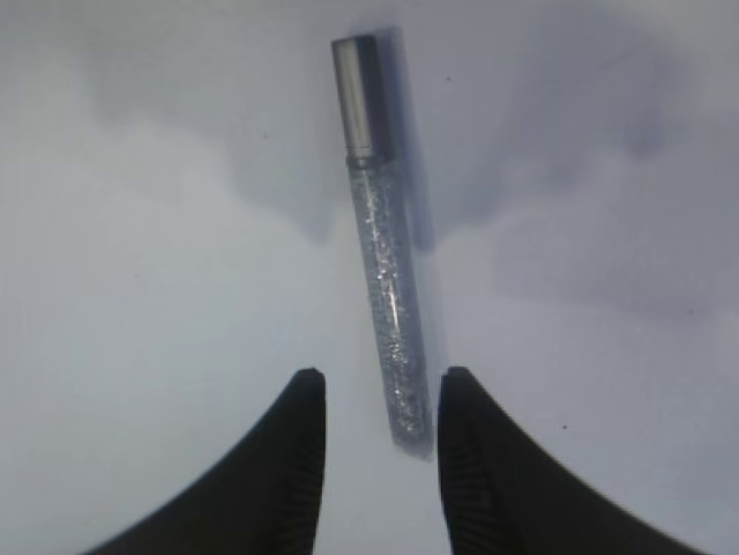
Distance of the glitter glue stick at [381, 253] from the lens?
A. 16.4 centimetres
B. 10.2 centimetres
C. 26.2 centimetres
A. 16.4 centimetres
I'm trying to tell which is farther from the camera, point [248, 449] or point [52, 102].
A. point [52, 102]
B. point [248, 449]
A. point [52, 102]
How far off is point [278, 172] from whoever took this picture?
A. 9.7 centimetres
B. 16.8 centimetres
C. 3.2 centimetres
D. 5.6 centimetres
B. 16.8 centimetres
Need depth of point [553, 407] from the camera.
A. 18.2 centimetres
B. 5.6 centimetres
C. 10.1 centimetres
A. 18.2 centimetres
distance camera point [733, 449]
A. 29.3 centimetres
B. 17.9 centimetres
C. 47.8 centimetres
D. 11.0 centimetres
B. 17.9 centimetres
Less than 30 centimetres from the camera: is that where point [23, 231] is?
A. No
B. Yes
B. Yes
